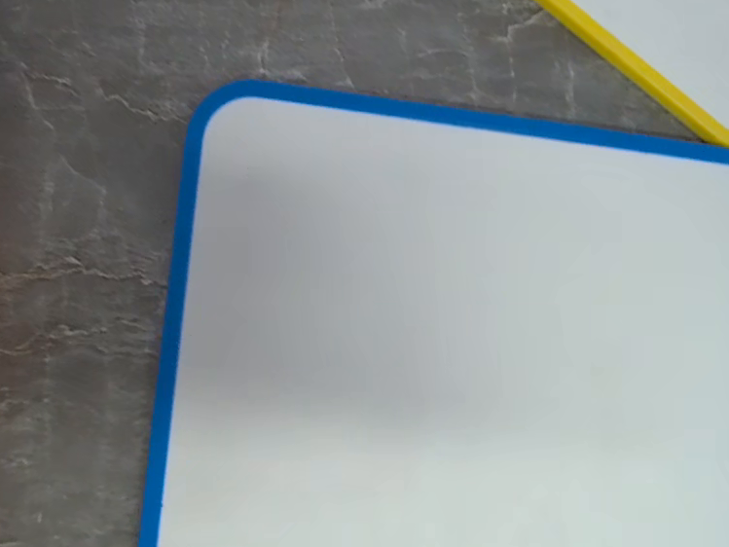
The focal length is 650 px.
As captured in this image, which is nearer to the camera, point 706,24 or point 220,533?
point 220,533

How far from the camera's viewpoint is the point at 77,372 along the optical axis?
0.186 meters

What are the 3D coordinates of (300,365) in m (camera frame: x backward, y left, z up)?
(-0.199, 0.020, -0.026)

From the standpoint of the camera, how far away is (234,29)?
8.41 inches

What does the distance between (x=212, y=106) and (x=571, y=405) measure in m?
0.144

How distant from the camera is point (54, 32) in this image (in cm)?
20.1

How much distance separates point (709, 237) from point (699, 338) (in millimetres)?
33

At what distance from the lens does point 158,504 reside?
183 millimetres

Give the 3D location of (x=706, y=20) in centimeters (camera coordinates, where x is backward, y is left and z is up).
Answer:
(-24.9, -12.2, 8.5)

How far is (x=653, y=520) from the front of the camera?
8.41 inches

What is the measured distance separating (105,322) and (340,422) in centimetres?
7.6

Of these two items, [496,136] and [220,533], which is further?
[496,136]

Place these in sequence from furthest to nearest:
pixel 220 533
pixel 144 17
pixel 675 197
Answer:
pixel 675 197 > pixel 144 17 > pixel 220 533

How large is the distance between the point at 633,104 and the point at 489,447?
124 mm

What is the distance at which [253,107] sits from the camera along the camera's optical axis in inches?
8.23

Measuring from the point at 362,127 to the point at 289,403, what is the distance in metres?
0.086

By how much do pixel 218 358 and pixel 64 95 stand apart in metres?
0.091

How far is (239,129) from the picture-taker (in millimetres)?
207

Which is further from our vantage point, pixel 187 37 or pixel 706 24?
pixel 706 24

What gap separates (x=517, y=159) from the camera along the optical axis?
0.225m

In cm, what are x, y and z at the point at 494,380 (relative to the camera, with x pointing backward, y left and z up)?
(-21.0, -4.0, -3.2)

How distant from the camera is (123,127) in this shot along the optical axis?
201 millimetres

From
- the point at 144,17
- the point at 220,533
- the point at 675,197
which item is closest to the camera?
the point at 220,533
